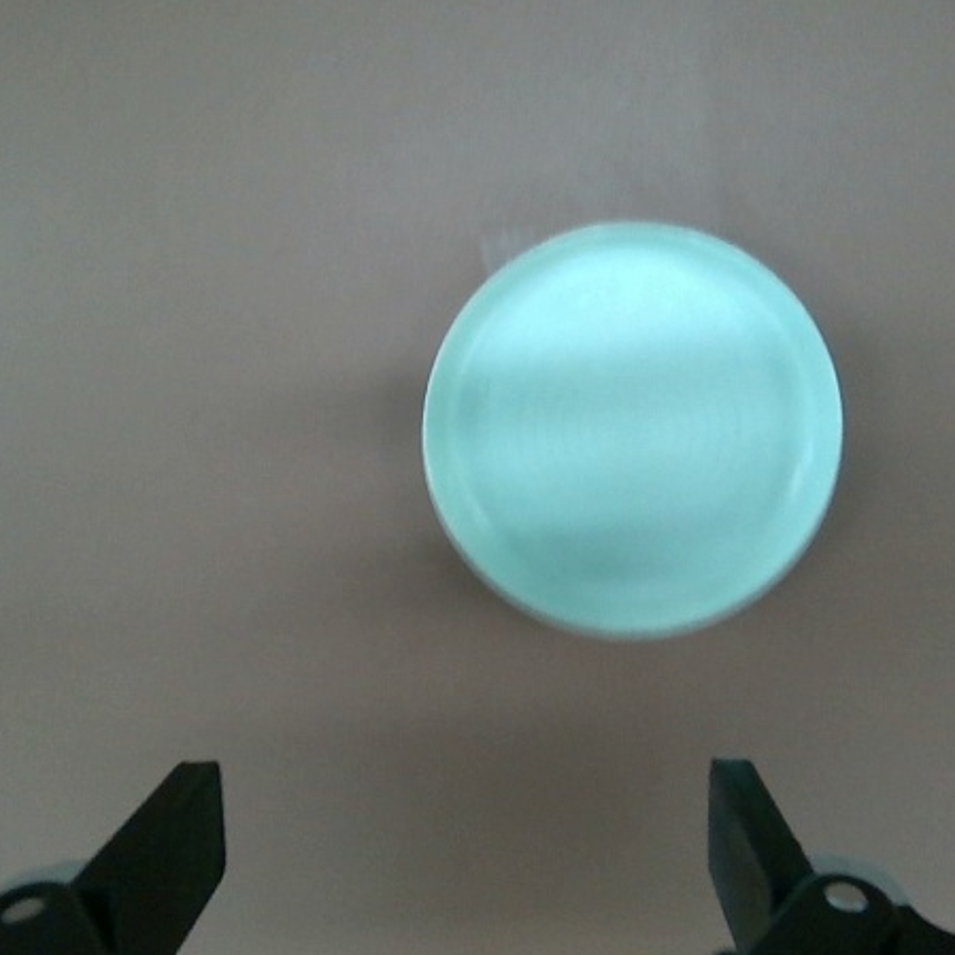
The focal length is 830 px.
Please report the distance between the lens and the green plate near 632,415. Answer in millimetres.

373 millimetres

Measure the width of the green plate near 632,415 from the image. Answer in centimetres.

18.8 centimetres

